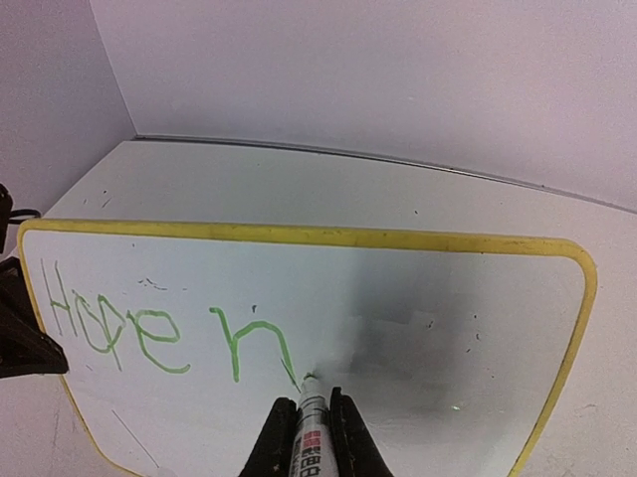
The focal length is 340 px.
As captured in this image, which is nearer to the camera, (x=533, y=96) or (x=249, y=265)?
(x=249, y=265)

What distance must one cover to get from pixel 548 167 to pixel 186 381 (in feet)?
1.754

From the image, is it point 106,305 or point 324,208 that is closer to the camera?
point 106,305

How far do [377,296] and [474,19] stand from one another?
1.341 ft

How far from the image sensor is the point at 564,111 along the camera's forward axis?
362mm

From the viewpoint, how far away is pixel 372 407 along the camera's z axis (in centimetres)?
14.2

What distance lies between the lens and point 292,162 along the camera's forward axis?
1.715 ft

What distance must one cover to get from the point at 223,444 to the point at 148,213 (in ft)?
1.304

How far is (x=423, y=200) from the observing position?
0.430 metres

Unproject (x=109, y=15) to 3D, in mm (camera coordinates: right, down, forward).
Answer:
(-408, -456, 508)

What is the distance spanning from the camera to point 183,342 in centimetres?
15.0

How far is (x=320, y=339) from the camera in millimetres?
134

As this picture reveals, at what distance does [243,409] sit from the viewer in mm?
158

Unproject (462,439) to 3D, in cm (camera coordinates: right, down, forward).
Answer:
(7.5, 10.0, 14.0)

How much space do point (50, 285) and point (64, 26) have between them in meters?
0.640

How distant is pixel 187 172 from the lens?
1.782ft

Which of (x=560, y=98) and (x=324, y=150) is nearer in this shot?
(x=560, y=98)
